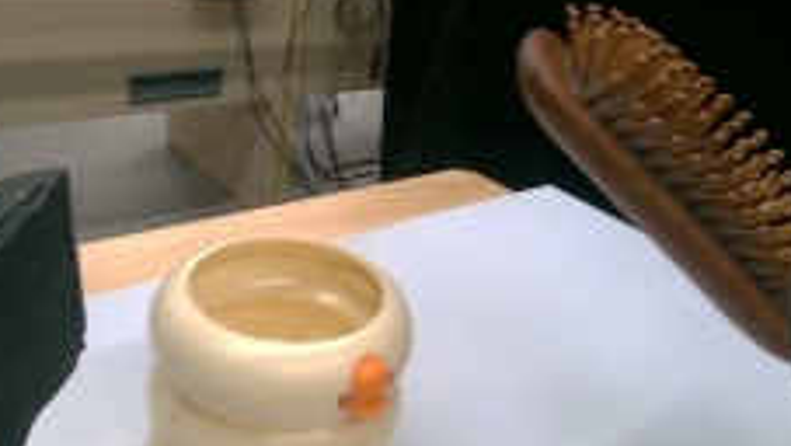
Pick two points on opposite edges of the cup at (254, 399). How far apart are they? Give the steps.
Real span: about 9.2 cm
Edge pixels: (153, 397), (396, 403)
Span in pixels = sqrt((396 - 153)^2 + (403 - 397)^2) = 243 px
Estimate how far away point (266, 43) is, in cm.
167.6
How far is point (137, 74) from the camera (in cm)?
153.8
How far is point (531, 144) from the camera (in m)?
1.653
